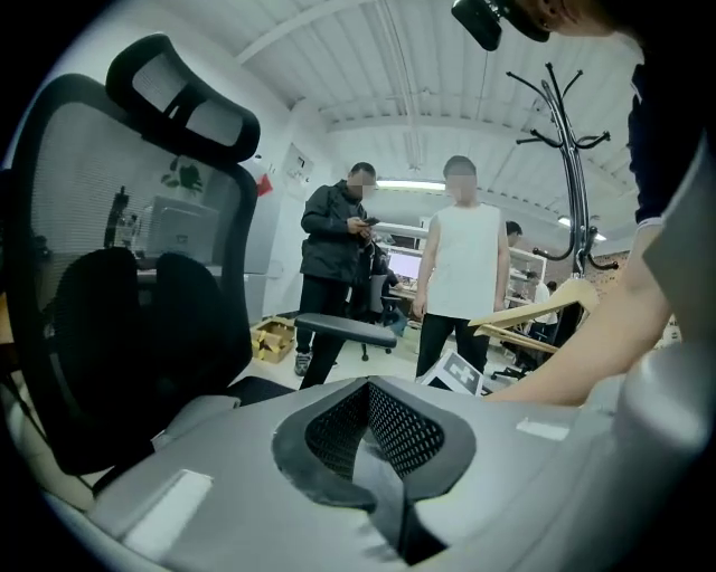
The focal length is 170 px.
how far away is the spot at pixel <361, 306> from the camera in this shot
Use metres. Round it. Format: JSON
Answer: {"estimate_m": 1.6}
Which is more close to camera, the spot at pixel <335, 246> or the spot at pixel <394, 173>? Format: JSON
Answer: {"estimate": "spot at pixel <335, 246>"}
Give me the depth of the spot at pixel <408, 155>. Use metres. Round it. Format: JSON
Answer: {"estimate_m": 2.1}
